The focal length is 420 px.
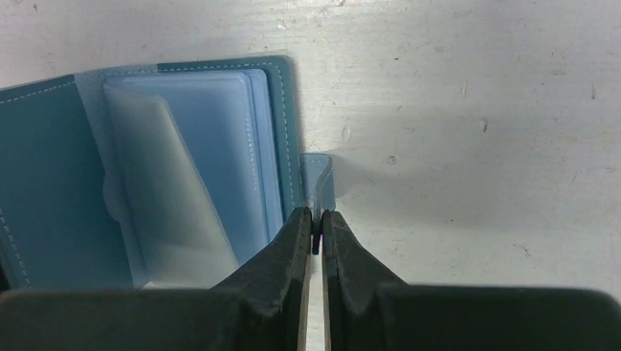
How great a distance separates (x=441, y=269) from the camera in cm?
18.4

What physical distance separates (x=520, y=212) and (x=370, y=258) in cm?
10.1

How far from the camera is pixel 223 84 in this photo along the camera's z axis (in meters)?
0.162

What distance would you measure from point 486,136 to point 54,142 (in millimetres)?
166

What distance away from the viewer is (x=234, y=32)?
0.165m

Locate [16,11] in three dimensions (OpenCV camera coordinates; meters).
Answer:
(-0.128, -0.071, 0.182)

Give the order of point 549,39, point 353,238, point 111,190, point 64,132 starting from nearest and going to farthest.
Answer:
point 353,238, point 549,39, point 64,132, point 111,190

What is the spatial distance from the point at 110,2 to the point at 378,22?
0.362 ft

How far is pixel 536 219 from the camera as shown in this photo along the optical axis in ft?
0.547

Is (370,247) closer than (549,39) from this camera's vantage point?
No

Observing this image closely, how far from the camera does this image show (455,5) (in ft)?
0.476

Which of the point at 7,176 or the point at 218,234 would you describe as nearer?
the point at 7,176

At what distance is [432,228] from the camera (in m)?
0.177

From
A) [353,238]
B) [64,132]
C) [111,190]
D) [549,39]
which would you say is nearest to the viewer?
[353,238]

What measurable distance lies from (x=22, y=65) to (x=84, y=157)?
0.201 ft

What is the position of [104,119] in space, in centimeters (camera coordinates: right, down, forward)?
(-8.6, -2.4, 17.6)

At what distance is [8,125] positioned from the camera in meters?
0.143

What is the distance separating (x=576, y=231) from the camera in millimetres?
165

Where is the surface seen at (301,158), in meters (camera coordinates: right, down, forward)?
(-0.003, -0.007, 0.176)

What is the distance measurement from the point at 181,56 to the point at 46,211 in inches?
3.10

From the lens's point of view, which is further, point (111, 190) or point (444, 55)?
point (111, 190)

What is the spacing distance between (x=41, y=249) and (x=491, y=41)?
0.181m

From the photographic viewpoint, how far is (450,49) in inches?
5.93
